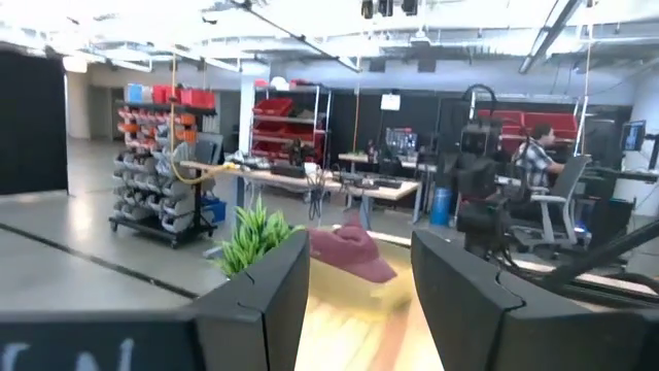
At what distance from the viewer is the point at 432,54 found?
15.950 feet

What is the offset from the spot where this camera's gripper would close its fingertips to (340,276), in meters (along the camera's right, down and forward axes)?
(0.002, 0.116, 0.406)

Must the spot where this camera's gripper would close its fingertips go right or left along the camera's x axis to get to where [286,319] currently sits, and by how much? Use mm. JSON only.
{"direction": "left", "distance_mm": 20}

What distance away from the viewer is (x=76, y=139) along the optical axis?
509.2 cm

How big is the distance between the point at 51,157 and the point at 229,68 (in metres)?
2.564

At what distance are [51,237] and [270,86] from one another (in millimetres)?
3201

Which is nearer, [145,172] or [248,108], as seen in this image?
[145,172]

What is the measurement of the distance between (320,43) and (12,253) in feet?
14.002

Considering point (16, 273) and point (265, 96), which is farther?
point (265, 96)

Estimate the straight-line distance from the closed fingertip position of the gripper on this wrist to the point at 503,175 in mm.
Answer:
548

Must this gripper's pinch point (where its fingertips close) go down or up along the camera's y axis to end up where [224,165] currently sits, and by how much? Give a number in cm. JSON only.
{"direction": "up", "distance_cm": 21.7}

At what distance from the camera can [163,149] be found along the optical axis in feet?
9.867

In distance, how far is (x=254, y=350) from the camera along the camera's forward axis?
0.054 meters

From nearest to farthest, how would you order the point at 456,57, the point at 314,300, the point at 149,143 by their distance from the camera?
the point at 314,300 < the point at 149,143 < the point at 456,57

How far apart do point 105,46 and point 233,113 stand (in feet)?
6.998

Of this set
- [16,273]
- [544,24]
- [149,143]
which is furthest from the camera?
[544,24]

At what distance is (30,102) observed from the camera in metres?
3.610

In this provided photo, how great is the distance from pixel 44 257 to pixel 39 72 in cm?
227.9

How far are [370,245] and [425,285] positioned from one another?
50.6 centimetres

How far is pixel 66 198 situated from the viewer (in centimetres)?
430.8

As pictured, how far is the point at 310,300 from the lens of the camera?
552 mm

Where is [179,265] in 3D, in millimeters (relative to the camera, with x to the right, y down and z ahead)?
(-1254, 626, 2724)

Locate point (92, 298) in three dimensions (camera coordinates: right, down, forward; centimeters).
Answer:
(-154.1, 70.1, 211.5)

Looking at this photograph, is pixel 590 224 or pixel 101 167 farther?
pixel 101 167

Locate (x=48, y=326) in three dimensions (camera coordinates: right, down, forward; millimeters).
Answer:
(-30, 15, 35)

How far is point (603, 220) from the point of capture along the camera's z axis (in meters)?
3.098

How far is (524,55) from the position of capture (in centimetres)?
456.5
